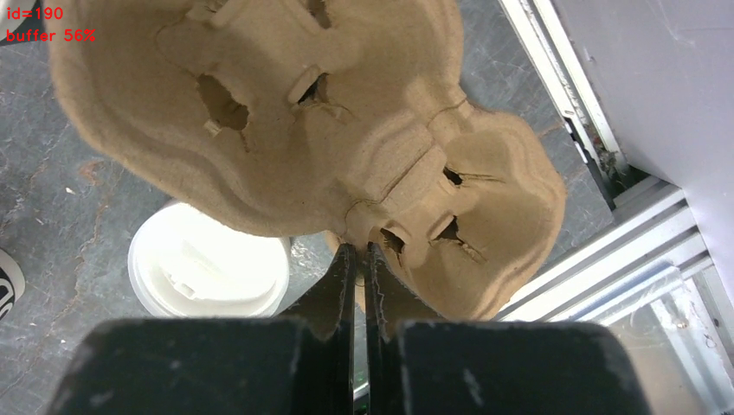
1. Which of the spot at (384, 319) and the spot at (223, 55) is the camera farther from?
The spot at (223, 55).
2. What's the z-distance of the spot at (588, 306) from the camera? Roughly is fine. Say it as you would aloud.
Thirty-two centimetres.
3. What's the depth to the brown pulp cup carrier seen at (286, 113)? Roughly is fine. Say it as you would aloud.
Twelve centimetres.
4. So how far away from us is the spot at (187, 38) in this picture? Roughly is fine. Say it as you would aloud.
Eleven centimetres.
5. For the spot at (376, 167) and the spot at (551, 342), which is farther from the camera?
The spot at (376, 167).
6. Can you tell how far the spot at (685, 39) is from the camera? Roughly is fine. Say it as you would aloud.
Eighteen centimetres.
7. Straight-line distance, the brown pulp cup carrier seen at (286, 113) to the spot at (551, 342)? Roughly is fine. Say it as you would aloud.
Eleven centimetres.
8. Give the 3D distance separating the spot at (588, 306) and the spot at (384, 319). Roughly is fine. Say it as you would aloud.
Thirty-one centimetres.
